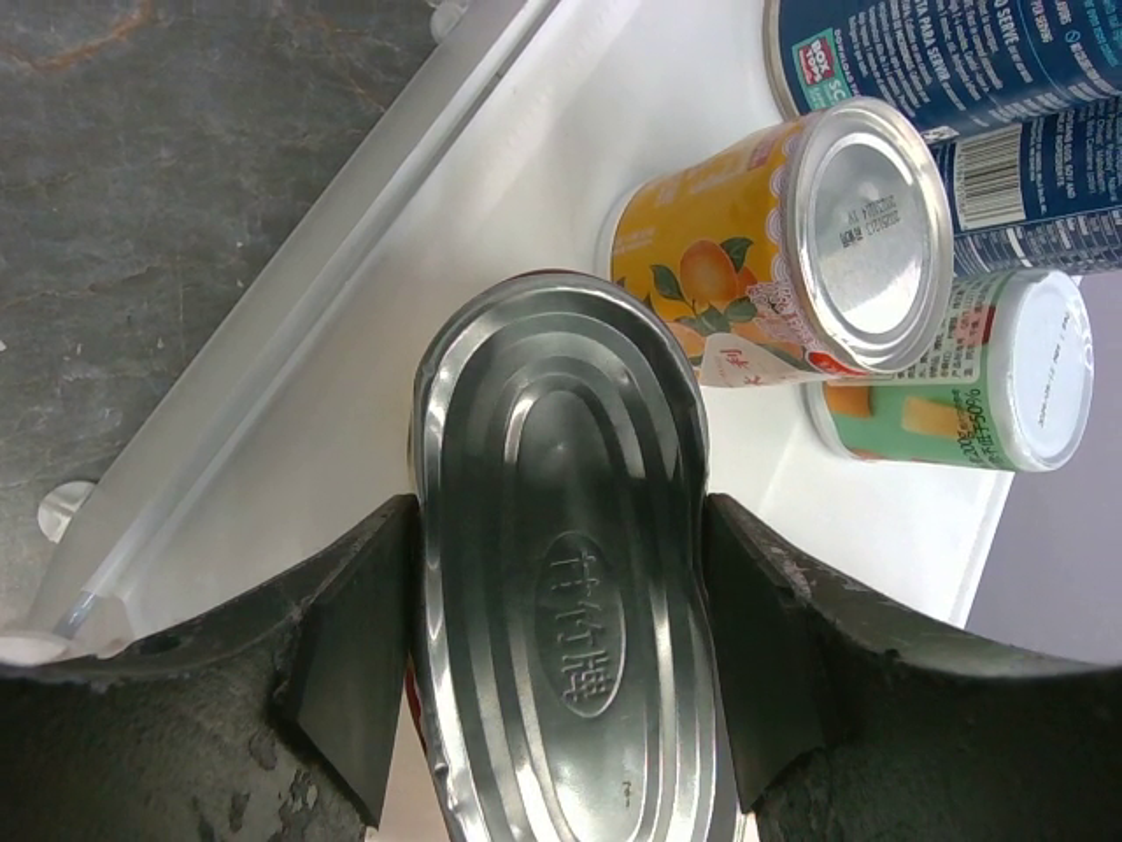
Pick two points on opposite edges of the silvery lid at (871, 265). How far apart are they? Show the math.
Actual size ≈ 6.4 cm
Endpoints: (855, 98), (882, 372)
Size in the image = √((882 - 855)² + (372 - 98)²) = 275 px
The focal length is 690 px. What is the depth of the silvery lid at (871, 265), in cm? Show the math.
Depth = focal length × actual size / size in the image = 690 × 6.4 / 275 = 16.1 cm
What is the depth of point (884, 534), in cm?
28.0
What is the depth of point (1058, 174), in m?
0.244
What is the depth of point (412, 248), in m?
0.164
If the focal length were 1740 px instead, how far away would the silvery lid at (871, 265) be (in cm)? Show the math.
Depth = focal length × actual size / size in the image = 1740 × 6.4 / 275 = 40.5 cm
